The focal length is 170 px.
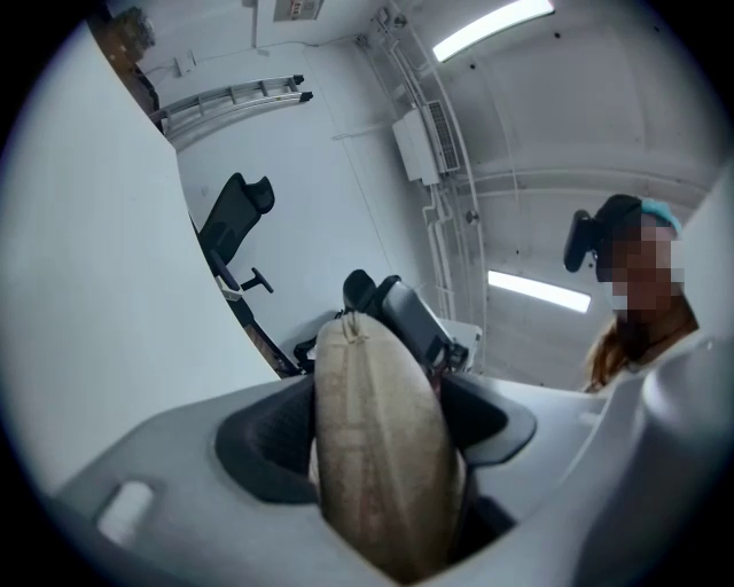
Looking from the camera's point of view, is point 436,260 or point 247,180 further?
point 436,260

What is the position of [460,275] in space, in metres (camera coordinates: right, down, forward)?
(1.379, -0.221, 2.611)

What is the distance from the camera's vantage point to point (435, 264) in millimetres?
2420

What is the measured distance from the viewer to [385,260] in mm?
2423

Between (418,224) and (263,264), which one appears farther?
(418,224)

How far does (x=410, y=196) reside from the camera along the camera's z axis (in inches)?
91.31

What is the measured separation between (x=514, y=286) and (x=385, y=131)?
8.418ft

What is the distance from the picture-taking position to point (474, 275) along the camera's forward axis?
2.586 metres

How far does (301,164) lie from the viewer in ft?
5.171

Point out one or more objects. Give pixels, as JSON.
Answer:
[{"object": "beige case", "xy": [377, 458]}]

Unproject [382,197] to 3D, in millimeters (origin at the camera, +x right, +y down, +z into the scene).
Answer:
(100, -1224, 2136)

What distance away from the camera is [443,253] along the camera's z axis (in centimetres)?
220.1

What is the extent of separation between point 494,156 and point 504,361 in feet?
12.616

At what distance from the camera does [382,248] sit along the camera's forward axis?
2341mm

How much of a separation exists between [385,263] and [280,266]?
54.52 inches

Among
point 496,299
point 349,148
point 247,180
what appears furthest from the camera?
point 496,299

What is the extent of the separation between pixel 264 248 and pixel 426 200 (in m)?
2.247

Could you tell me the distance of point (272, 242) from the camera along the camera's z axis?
1.670m
